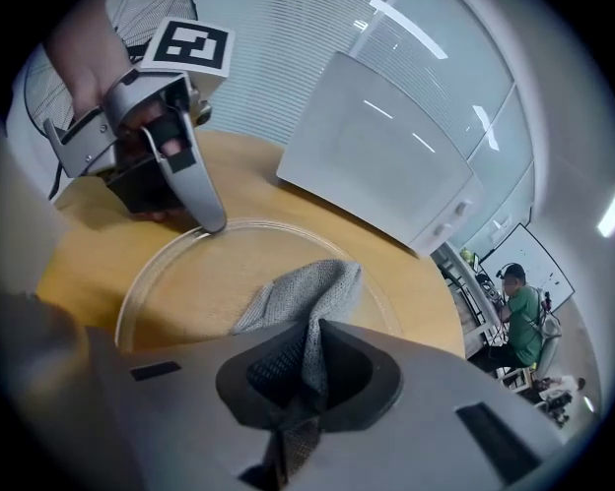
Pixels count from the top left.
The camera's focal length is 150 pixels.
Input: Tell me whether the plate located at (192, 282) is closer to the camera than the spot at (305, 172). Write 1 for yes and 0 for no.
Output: 1
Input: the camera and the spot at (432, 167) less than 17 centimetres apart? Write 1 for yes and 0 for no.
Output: 0
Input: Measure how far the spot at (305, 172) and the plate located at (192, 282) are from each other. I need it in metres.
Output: 0.243 metres
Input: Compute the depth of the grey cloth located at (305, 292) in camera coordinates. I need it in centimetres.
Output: 12.2 centimetres
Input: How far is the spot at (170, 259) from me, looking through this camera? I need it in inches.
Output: 4.1 inches
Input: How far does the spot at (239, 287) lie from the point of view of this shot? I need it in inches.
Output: 5.1 inches
